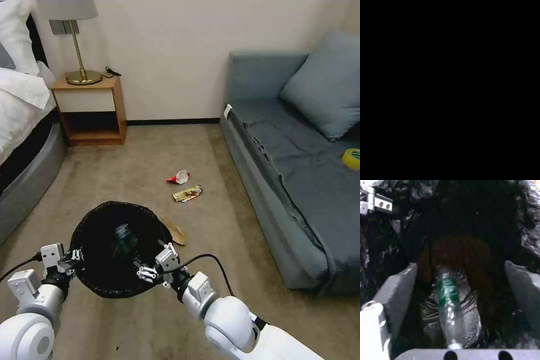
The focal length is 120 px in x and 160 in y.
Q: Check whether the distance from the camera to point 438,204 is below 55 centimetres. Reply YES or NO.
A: YES
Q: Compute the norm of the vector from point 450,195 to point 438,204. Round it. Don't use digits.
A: three centimetres
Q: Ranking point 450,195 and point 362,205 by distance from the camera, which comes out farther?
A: point 450,195
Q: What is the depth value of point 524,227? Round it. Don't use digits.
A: sixteen centimetres
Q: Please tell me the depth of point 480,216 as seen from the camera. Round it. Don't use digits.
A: twenty-four centimetres
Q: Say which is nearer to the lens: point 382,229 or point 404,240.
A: point 382,229
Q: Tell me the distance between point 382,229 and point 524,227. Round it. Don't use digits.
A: twenty-four centimetres
